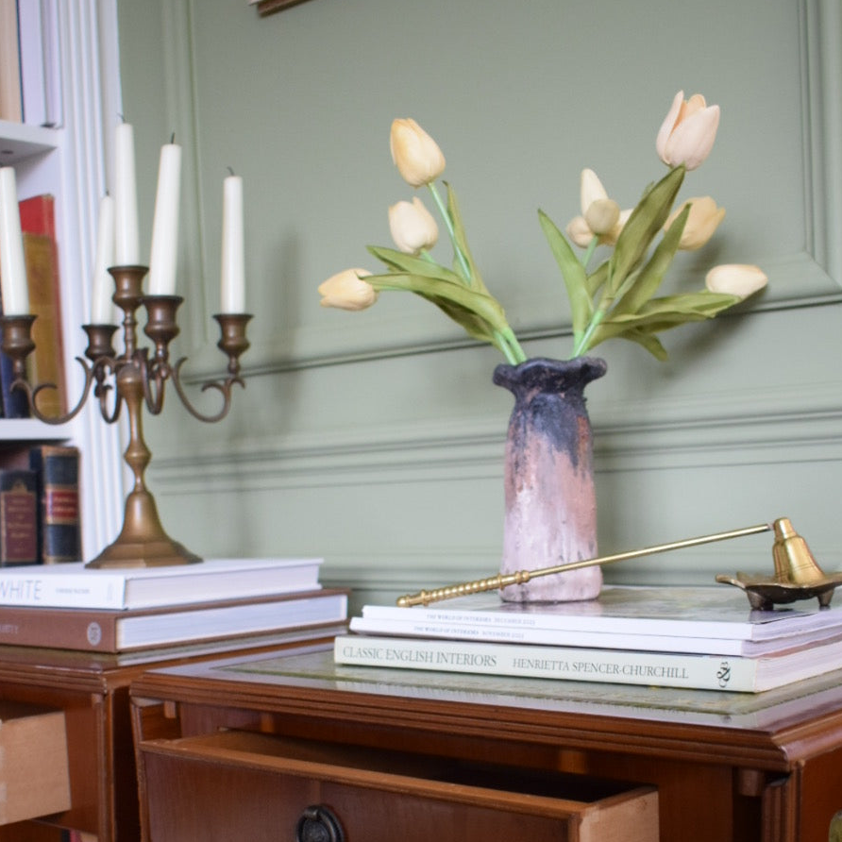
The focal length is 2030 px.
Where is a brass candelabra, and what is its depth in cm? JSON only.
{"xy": [137, 395], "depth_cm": 178.1}
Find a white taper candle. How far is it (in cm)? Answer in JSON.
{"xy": [164, 223], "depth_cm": 176.4}
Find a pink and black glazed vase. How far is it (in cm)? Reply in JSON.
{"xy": [548, 479], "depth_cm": 153.7}
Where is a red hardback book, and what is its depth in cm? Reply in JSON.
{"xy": [124, 622], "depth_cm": 163.0}
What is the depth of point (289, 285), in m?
1.965
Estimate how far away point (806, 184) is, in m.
1.584
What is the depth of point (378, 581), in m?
1.925
